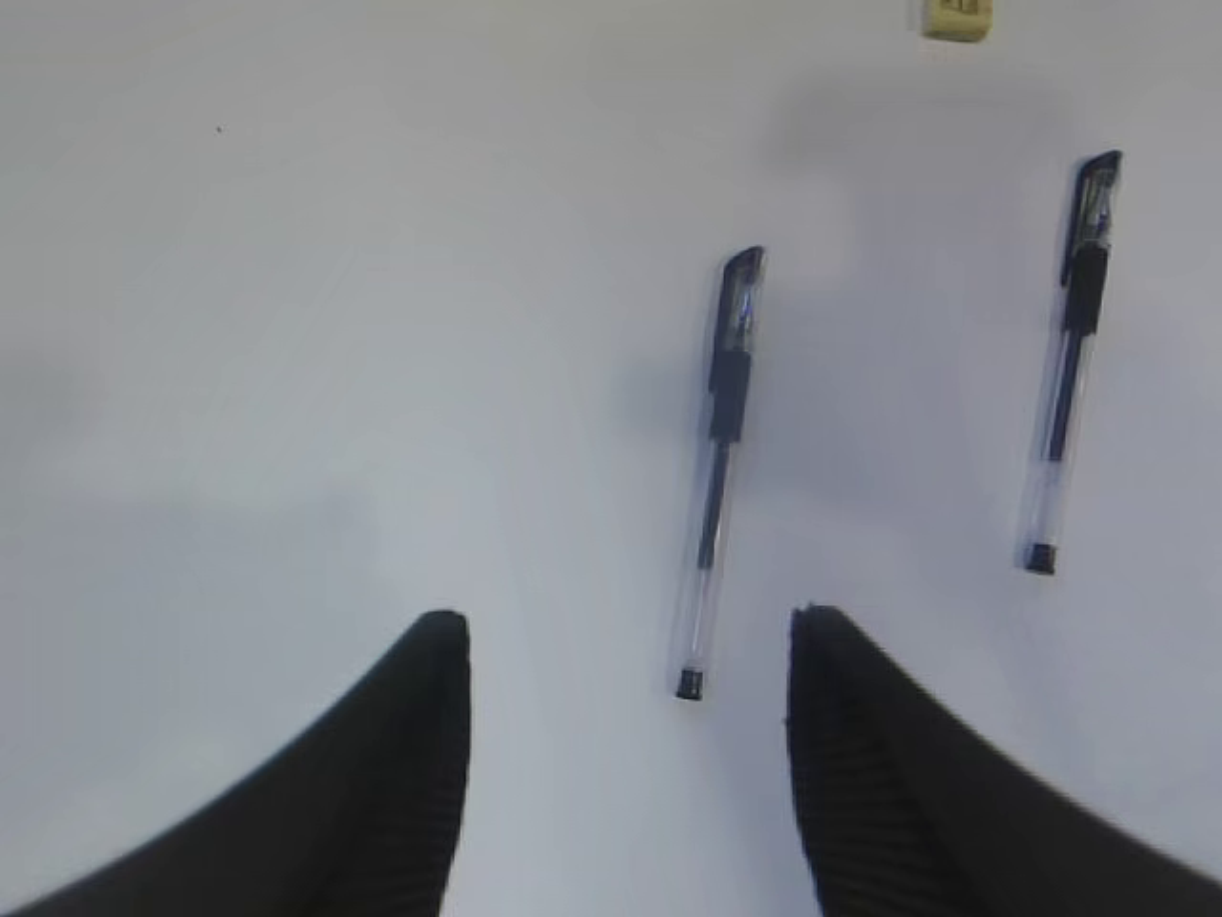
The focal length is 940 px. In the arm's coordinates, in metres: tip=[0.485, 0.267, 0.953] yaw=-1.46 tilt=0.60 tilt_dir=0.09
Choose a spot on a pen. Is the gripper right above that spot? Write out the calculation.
Pen: at (1089, 239)
Where the gripper would land: (612, 658)
Offset right in the picture ≈ 0.162 m
Offset up in the picture ≈ 0.140 m
Picture right, in the arm's axes = (cos(yaw), sin(yaw)) = (cos(-1.46), sin(-1.46)) = (0.111, -0.994)
Picture up, in the arm's axes = (-sin(yaw), cos(yaw)) = (0.994, 0.111)
Move = offset right · picture right + offset up · picture up = 0.162 · (0.111, -0.994) + 0.140 · (0.994, 0.111) = (0.157, -0.145) m
New position = tip + move = (0.485, 0.267) + (0.157, -0.145) = (0.642, 0.122) m
Length of the move = √(0.157² + (-0.145)²) = 0.214 m
Lined up (within 0.02 m)? 0.214 ≥ 0.02, so no
